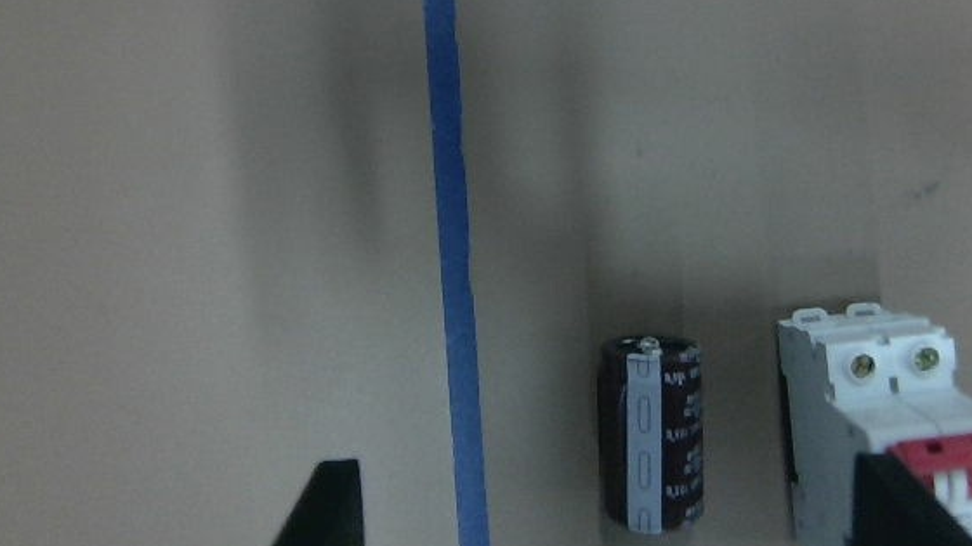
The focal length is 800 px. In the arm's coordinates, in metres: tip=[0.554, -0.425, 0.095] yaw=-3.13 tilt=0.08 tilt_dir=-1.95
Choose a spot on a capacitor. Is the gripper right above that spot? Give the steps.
Capacitor: pixel (650, 375)
Spot straight below the gripper: (566, 354)
Offset right in the image ~ 0.022 m
Offset up in the image ~ 0.001 m
Image right, in the arm's axes = (cos(yaw), sin(yaw)) = (cos(-3.13), sin(-3.13)) = (-1.000, -0.012)
Image up, in the arm's axes = (-sin(yaw), cos(yaw)) = (0.012, -1.000)
Move = offset right * image right + offset up * image up = 0.022 * (-1.000, -0.012) + 0.001 * (0.012, -1.000) = (-0.022, -0.001) m
Target = tip + move = (0.554, -0.425) + (-0.022, -0.001) = (0.532, -0.426) m
Distance to move = sqrt((-0.022)**2 + (-0.001)**2) = 0.022 m
Lined up (within 0.02 m)? 0.022 >= 0.02, so no
